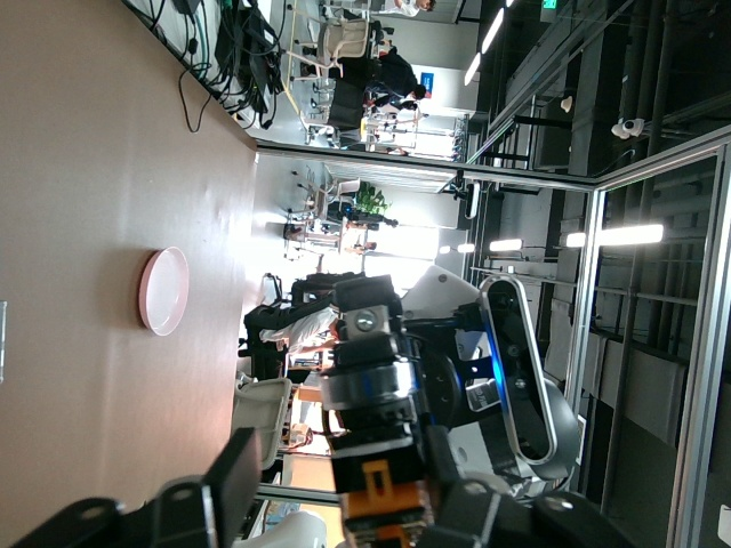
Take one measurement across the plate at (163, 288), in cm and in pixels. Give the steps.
Real size ≈ 17.9 cm
Edge pixels: (159, 335), (168, 247)
Apparent size = √((168 − 159)² + (335 − 247)²) = 88 px
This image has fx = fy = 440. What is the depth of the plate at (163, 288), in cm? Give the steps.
Distance from the camera = focal length × real size ÷ apparent size = 440 × 17.9 ÷ 88 = 89.5 cm
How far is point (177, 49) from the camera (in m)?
0.850
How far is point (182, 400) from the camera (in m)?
1.091
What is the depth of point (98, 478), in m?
0.758
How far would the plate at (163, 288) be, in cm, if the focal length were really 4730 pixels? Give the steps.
Distance from the camera = focal length × real size ÷ apparent size = 4730 × 17.9 ÷ 88 = 962.1 cm
